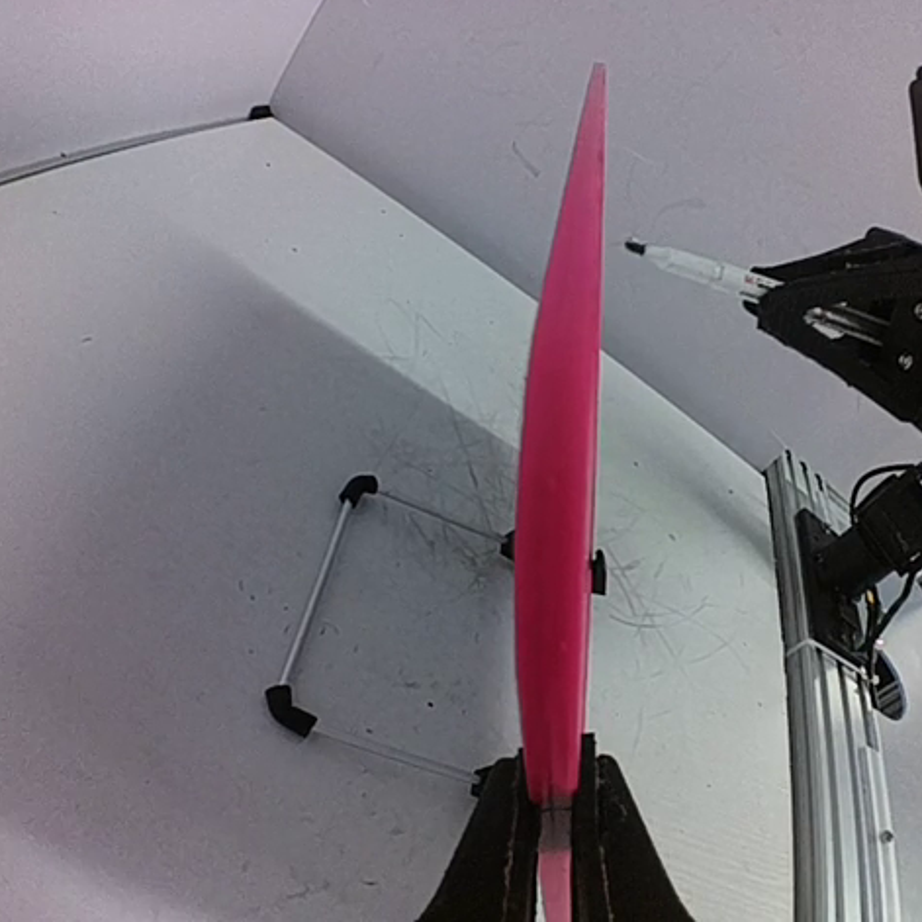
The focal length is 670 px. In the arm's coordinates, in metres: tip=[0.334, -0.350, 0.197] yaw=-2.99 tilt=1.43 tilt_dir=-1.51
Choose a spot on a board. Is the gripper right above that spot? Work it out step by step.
Board: at (562, 433)
Where the gripper would land: below the image
Gap right in the image ≈ -0.034 m
Gap up in the image ≈ 0.004 m
Image right, in the arm's axes = (cos(yaw), sin(yaw)) = (cos(-2.99), sin(-2.99)) = (-0.989, -0.151)
Image up, in the arm's axes = (-sin(yaw), cos(yaw)) = (0.151, -0.989)
Move = gap right × image right + gap up × image up = -0.034 × (-0.989, -0.151) + 0.004 × (0.151, -0.989) = (0.034, 0.001) m
Target = tip + move = (0.334, -0.350) + (0.034, 0.001) = (0.368, -0.349) m
Distance to move = √(0.034² + 0.001²) = 0.034 m
Lined up (within 0.02 m)? 0.034 ≥ 0.02, so no
